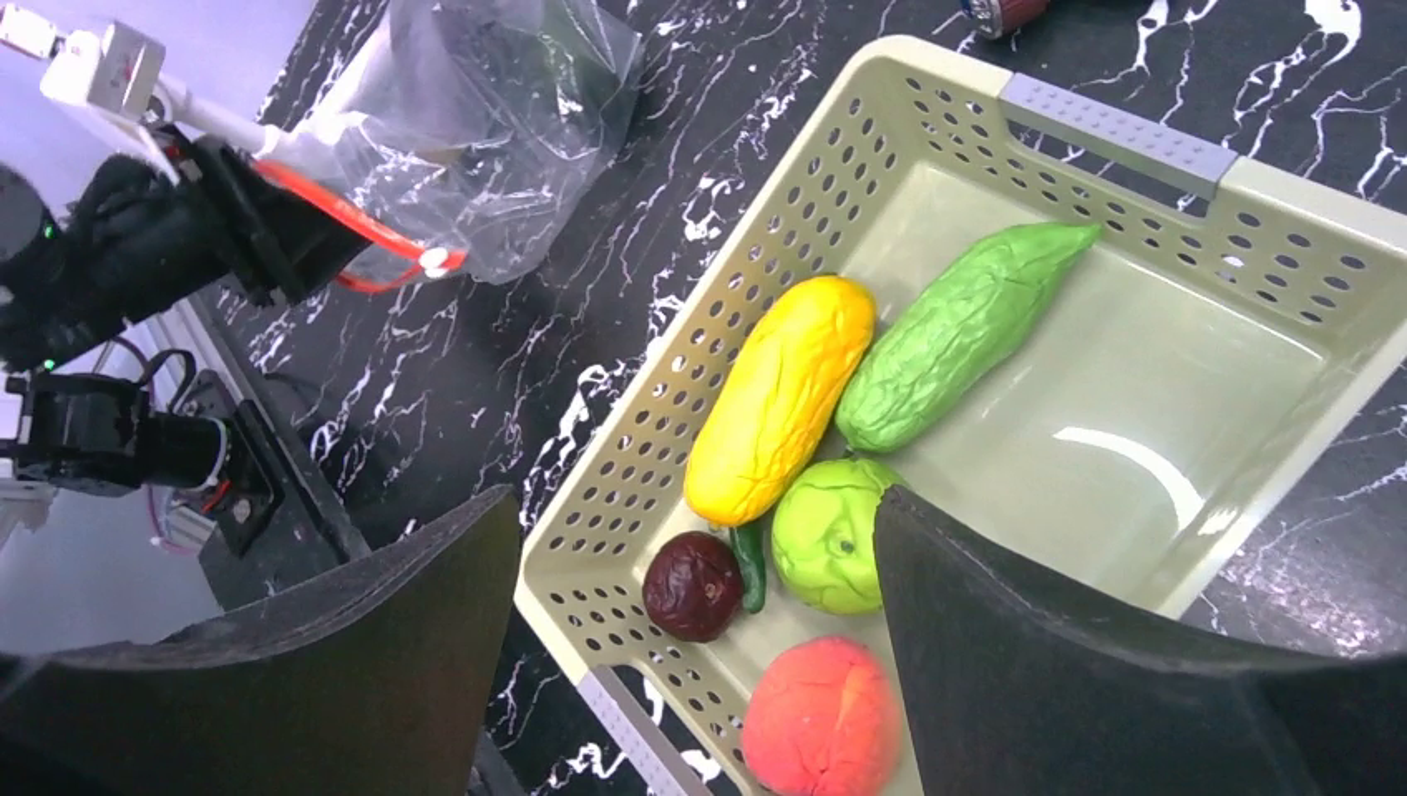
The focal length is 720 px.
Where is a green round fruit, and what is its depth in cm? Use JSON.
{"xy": [838, 531], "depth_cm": 27.8}
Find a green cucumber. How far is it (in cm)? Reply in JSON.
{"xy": [963, 324], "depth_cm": 29.0}
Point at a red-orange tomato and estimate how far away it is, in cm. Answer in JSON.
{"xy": [822, 722], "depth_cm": 27.3}
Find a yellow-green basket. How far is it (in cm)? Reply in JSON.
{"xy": [656, 423], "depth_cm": 33.9}
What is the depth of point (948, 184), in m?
0.348
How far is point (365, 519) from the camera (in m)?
0.524
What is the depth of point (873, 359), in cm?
30.5
